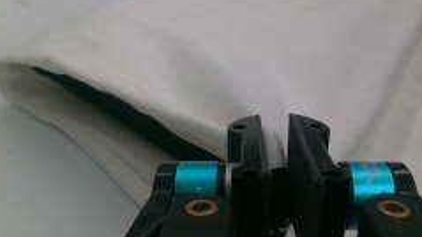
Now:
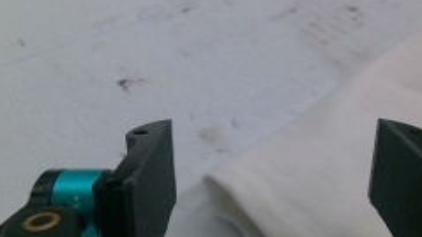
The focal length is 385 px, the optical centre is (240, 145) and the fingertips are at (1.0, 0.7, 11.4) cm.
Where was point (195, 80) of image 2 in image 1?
[33, 24]
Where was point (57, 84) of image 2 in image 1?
out of view
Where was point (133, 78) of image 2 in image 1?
out of view
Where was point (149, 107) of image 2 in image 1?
out of view
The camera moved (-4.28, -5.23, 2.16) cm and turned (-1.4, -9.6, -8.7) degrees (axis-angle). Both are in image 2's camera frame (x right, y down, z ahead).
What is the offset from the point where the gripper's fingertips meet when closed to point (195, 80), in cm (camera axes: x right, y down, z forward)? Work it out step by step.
In image 1: (33, 24)
Lens distortion: small
Without the rotation = (33, 24) rotated by (1.4, 9.6, 8.7) degrees = (128, -1)
Shift in y = -1 - 80 = -81 px
Pixels from centre = -1 - 145 = -146 px
Depth = (focal length * move down - pixels from centre * move ahead) / shift = (385 * (-5.23) - (-146) * 2.16) / (-81) = (-2013.55 - (-315.36)) / (-81) = -1698.19 / (-81) = 21.0 cm
Right of the camera = (x - centre x) * depth / focal length = (195 - 240) * 21.0 / 385 = -2.5 cm
Down from the camera = (y - centre y) * depth / focal length = (80 - 145) * 21.0 / 385 = -3.5 cm
Offset = (right, down, depth) - fingertips = (-2.5, -3.5, 21.0) - (1.0, 0.7, 11.4) = (-3.5, -4.2, 9.6) cm
If I closed now, would that point be between the fingertips? no
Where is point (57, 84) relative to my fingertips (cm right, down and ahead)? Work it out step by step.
In image 1: out of view, so can't triangulate
Depth: about 18.3 cm
Right of the camera = (x - centre x) * depth / focal length = (57 - 240) * 18.3 / 385 = -8.7 cm
Down from the camera = (y - centre y) * depth / focal length = (84 - 145) * 18.3 / 385 = -2.9 cm
Offset = (right, down, depth) - fingertips = (-8.7, -2.9, 18.3) - (1.0, 0.7, 11.4) = (-9.7, -3.6, 6.9) cm
If I closed now, would that point be between the fingertips? no
